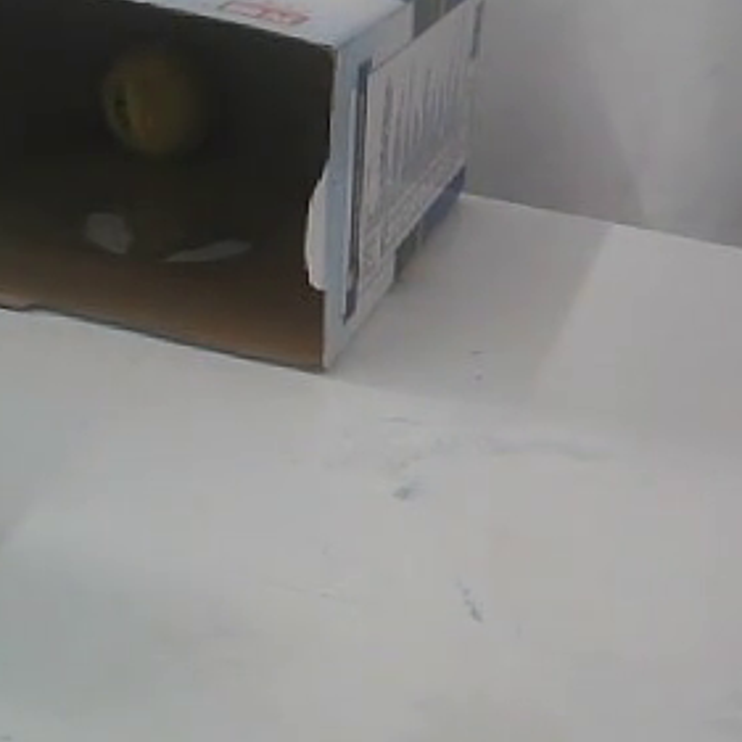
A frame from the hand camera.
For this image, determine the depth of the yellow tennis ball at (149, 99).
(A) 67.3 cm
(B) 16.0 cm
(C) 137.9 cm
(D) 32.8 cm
(A) 67.3 cm
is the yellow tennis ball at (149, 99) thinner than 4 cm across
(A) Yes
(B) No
(B) No
